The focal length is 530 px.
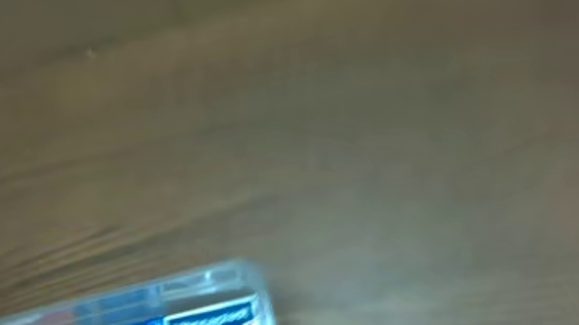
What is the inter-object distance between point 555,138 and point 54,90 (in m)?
0.549

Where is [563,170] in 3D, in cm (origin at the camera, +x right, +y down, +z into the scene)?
(24.2, 0.8, 49.2)

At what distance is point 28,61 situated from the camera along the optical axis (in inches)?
26.00

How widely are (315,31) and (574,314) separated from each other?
1.245ft

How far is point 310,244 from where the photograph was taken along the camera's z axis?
49.1 cm

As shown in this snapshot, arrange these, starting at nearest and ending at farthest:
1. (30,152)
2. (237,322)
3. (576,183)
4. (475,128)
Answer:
(237,322) < (576,183) < (475,128) < (30,152)

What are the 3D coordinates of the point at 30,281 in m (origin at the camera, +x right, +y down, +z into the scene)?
(-0.265, 0.121, 0.511)

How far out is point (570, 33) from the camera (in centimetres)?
56.2

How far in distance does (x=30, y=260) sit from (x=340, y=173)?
1.085ft

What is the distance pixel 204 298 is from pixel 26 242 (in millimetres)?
231

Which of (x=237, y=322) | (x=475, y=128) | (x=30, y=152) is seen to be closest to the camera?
(x=237, y=322)

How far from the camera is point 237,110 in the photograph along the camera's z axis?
0.578 m

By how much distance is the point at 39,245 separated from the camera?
1.739 feet

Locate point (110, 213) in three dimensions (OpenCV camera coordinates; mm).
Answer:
(-188, 53, 538)

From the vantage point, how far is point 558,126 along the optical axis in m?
0.515

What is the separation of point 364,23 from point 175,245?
0.321m

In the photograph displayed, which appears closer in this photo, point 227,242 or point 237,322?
point 237,322

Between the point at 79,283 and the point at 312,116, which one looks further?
the point at 312,116

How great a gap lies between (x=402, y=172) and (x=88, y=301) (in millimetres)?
325

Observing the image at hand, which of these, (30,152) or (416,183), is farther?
(30,152)

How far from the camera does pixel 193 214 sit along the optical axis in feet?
1.718

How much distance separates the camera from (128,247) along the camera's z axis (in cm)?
51.6

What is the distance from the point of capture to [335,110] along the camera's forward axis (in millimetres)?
559
